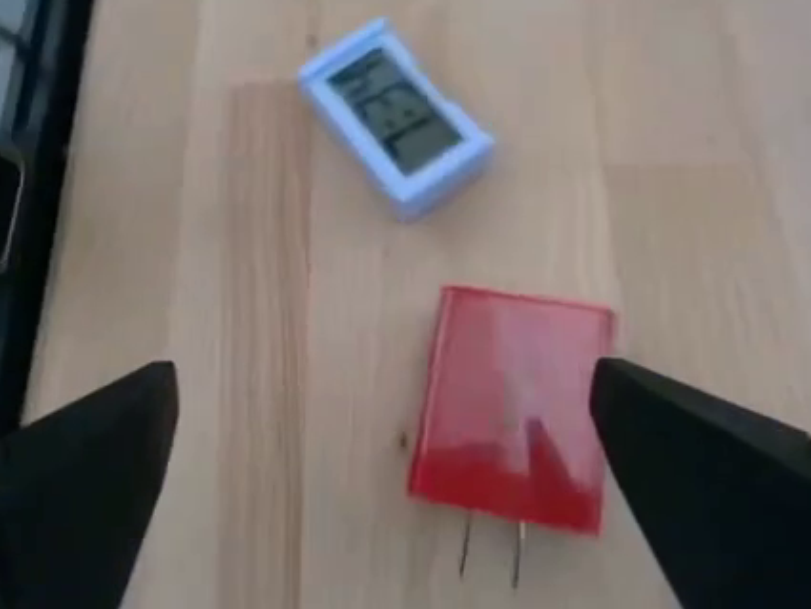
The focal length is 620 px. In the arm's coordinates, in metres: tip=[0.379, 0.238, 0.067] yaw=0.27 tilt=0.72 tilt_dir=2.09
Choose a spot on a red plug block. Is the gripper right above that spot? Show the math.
Red plug block: at (518, 401)
Spot straight below the gripper: (418, 423)
Offset right in the picture ≈ 0.025 m
Offset up in the picture ≈ 0.004 m
Picture right, in the arm's axes = (cos(yaw), sin(yaw)) = (cos(0.27), sin(0.27)) = (0.964, 0.267)
Picture up, in the arm's axes = (-sin(yaw), cos(yaw)) = (-0.267, 0.964)
Move = offset right · picture right + offset up · picture up = 0.025 · (0.964, 0.267) + 0.004 · (-0.267, 0.964) = (0.023, 0.011) m
New position = tip + move = (0.379, 0.238) + (0.023, 0.011) = (0.402, 0.249) m
Distance to move = √(0.023² + 0.011²) = 0.025 m
Lined up (within 0.02 m)? 0.025 ≥ 0.02, so no
